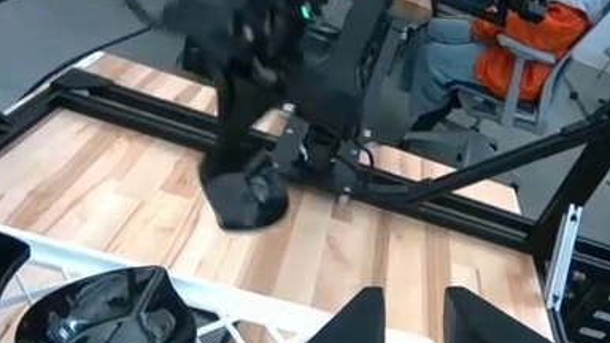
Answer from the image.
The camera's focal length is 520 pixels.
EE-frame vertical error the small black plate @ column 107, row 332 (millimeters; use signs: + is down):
98
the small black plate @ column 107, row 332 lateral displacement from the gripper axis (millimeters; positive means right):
-156
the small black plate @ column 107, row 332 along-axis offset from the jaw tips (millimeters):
149
